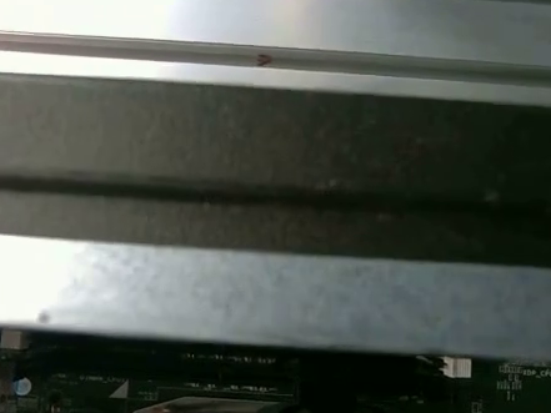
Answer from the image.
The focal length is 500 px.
Q: In this picture, how far from the camera is the point at <280, 39>?
(1) 22 centimeters
(2) 104 centimeters
(3) 48 centimeters
A: 1
Q: In this picture, how far from the camera is the point at <73, 346>?
(1) 18 centimeters
(2) 31 centimeters
A: 1
Q: In this picture, how far from the camera is the point at <362, 82>?
(1) 22 centimeters
(2) 59 centimeters
(3) 36 centimeters
(4) 96 centimeters
A: 1
Q: In this picture, how far from the camera is the point at <63, 10>?
(1) 22 centimeters
(2) 45 centimeters
A: 1
Q: In this picture, how far from the camera is the point at <452, 33>?
(1) 11 centimeters
(2) 22 centimeters
A: 2
Q: In this picture, how far from the camera is the point at <33, 21>?
(1) 22 centimeters
(2) 11 centimeters
A: 1
Q: Kindly provide the distance between the point at <63, 10> and the point at <73, 346>.
(1) 15 centimeters
(2) 21 centimeters
A: 1
Q: How far does the point at <74, 60> lie from the point of view of this shot?
(1) 5 centimeters
(2) 10 centimeters
(3) 46 centimeters
(4) 22 centimeters
A: 4
